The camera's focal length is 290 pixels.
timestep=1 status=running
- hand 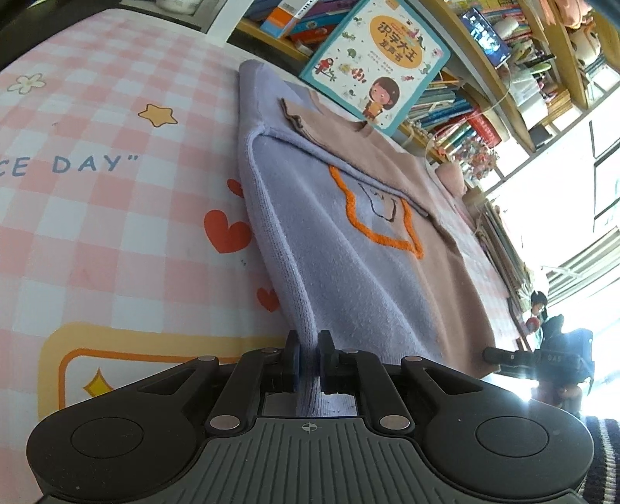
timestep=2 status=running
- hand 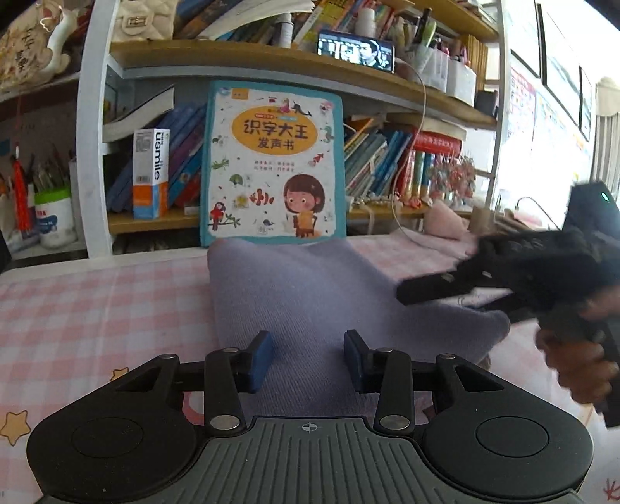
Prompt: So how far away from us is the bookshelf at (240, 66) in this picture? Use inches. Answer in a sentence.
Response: From where the picture was taken, the bookshelf at (240, 66) is about 17.3 in away.

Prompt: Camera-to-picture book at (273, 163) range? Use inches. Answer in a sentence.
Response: The depth of the picture book at (273, 163) is 17.7 in.

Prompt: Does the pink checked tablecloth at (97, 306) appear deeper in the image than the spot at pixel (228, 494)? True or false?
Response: true

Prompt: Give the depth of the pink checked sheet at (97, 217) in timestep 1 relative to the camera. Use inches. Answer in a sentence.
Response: The range from the camera to the pink checked sheet at (97, 217) in timestep 1 is 5.0 in.

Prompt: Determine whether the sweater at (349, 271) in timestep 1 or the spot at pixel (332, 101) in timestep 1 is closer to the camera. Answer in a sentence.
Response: Between the spot at pixel (332, 101) in timestep 1 and the sweater at (349, 271) in timestep 1, the nearer to the camera turns out to be the sweater at (349, 271) in timestep 1.

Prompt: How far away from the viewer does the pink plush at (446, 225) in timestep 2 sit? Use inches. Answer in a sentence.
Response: The distance from the camera to the pink plush at (446, 225) in timestep 2 is 23.1 in.

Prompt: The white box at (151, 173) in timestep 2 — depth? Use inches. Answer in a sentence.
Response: The estimated depth of the white box at (151, 173) in timestep 2 from the camera is 14.8 in.

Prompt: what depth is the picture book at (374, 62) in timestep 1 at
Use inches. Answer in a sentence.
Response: The scene depth at the picture book at (374, 62) in timestep 1 is 18.3 in.

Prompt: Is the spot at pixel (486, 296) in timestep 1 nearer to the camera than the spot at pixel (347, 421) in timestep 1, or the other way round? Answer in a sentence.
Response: Of the spot at pixel (347, 421) in timestep 1 and the spot at pixel (486, 296) in timestep 1, the one in front from the camera's view is the spot at pixel (347, 421) in timestep 1.

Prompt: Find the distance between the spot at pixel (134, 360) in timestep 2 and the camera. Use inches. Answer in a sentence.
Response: The image puts the spot at pixel (134, 360) in timestep 2 at a depth of 7.9 in.

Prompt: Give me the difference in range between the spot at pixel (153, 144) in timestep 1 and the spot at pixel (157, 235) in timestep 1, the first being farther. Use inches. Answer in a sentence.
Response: The distance from the camera to the spot at pixel (153, 144) in timestep 1 minus the distance to the spot at pixel (157, 235) in timestep 1 comes out to 1.1 in.

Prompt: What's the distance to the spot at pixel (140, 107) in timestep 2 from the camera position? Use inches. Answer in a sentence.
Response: The z-distance from the camera to the spot at pixel (140, 107) in timestep 2 is 13.5 in.

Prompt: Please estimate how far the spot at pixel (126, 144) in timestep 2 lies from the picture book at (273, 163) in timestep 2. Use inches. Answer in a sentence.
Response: The distance of the spot at pixel (126, 144) in timestep 2 from the picture book at (273, 163) in timestep 2 is about 10.5 in.

